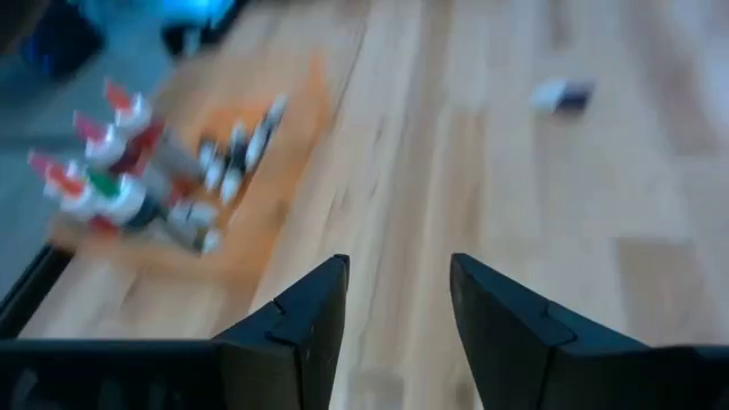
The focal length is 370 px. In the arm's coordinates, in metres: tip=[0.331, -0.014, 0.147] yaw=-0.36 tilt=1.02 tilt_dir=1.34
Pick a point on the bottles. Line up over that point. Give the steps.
Bottles: pixel (138, 171)
Where the gripper would land: (437, 387)
Offset right in the image ~ -0.241 m
Offset up in the image ~ 0.177 m
Image right, in the arm's axes = (cos(yaw), sin(yaw)) = (cos(-0.36), sin(-0.36)) = (0.936, -0.352)
Image up, in the arm's axes = (-sin(yaw), cos(yaw)) = (0.352, 0.936)
Move = offset right * image right + offset up * image up = -0.241 * (0.936, -0.352) + 0.177 * (0.352, 0.936) = (-0.163, 0.251) m
New position = tip + move = (0.331, -0.014) + (-0.163, 0.251) = (0.168, 0.237) m
Distance to move = sqrt((-0.163)**2 + 0.251**2) = 0.299 m
Lined up before the move (within 0.02 m)? 0.299 >= 0.02, so no
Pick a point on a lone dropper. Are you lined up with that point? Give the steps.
Lone dropper: pixel (565, 96)
Where the gripper would land: (437, 387)
Offset right in the image ~ 0.151 m
Offset up in the image ~ 0.245 m
Image right, in the arm's axes = (cos(yaw), sin(yaw)) = (cos(-0.36), sin(-0.36)) = (0.936, -0.352)
Image up, in the arm's axes = (-sin(yaw), cos(yaw)) = (0.352, 0.936)
Move = offset right * image right + offset up * image up = 0.151 * (0.936, -0.352) + 0.245 * (0.352, 0.936) = (0.228, 0.176) m
New position = tip + move = (0.331, -0.014) + (0.228, 0.176) = (0.559, 0.162) m
Distance to move = sqrt(0.228**2 + 0.176**2) = 0.288 m
Lined up (within 0.02 m)? 0.288 >= 0.02, so no
